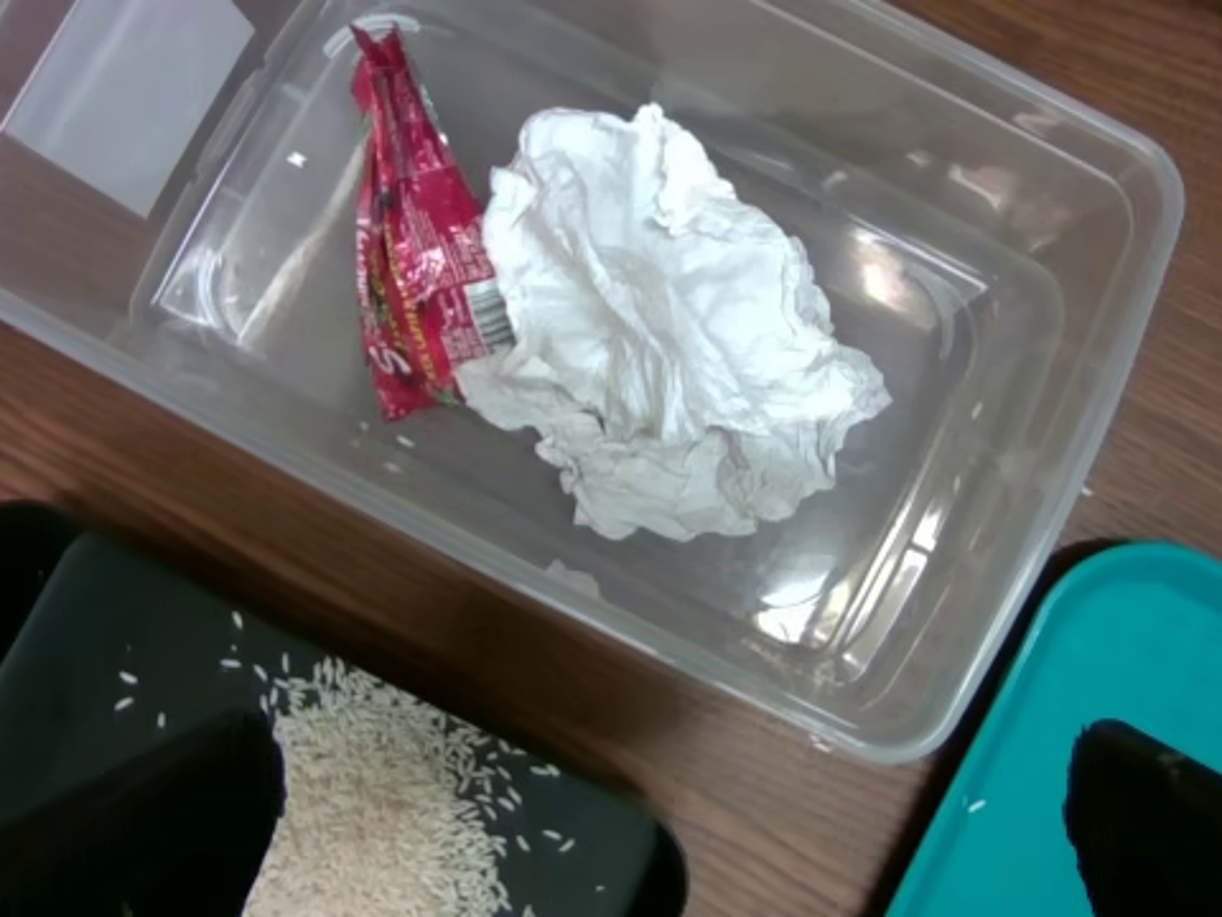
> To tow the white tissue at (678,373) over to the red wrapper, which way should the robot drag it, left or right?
left
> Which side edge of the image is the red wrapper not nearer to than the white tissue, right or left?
right
